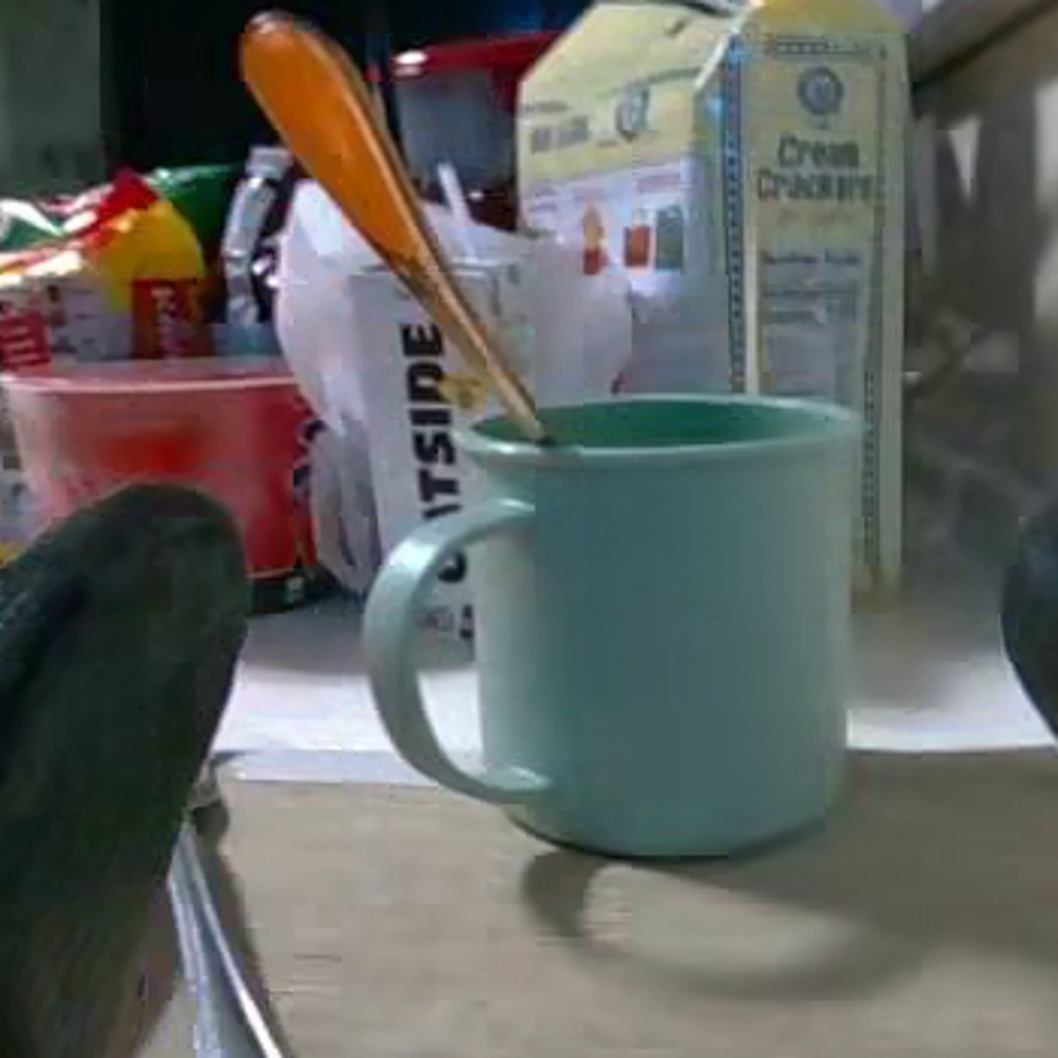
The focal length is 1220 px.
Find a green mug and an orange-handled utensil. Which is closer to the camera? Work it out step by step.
Green mug: at (654, 624), depth ≈ 21.7 cm
Orange-handled utensil: at (370, 164), depth ≈ 17.9 cm
Depths: 17.9 < 21.7
Closer: orange-handled utensil
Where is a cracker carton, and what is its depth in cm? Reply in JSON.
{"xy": [733, 197], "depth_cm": 36.5}
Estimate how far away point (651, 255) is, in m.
0.390
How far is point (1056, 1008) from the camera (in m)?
0.179
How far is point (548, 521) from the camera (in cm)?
21.8
